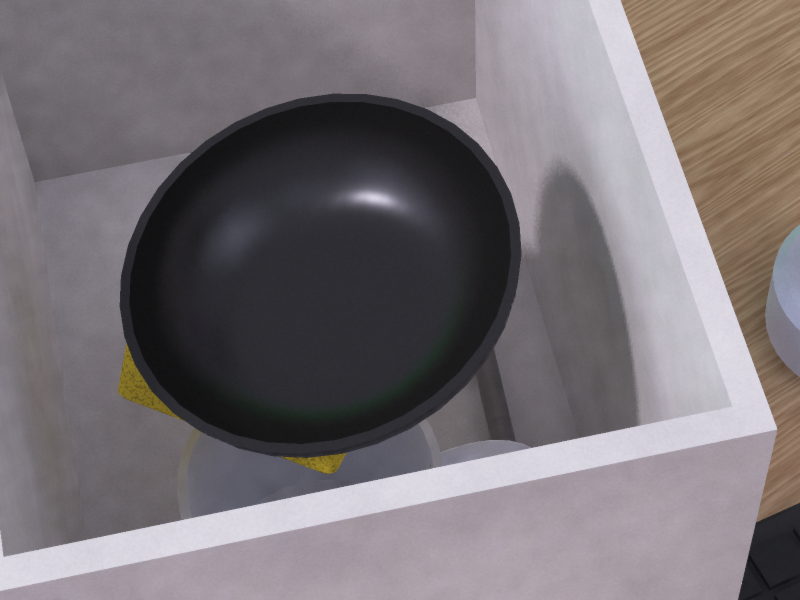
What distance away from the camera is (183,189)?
630mm

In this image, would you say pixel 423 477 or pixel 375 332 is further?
pixel 375 332

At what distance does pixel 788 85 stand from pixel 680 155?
0.192 ft

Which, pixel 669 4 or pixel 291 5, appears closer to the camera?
pixel 291 5

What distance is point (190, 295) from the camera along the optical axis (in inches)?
24.74

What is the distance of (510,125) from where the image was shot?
2.544 feet

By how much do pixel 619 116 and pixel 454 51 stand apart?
0.823ft

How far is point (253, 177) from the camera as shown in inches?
25.17

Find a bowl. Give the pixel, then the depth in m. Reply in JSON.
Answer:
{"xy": [321, 275], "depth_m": 0.630}

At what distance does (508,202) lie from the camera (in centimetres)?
59.8

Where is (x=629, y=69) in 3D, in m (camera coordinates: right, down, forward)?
(0.064, -0.064, 0.576)

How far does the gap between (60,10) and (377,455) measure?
20.0 centimetres

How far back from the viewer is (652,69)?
859 millimetres

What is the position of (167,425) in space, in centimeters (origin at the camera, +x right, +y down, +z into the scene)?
(-8.6, 4.7, 77.0)

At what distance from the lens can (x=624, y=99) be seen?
0.570 m

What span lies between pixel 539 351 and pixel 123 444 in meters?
0.159

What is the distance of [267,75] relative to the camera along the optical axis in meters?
0.811
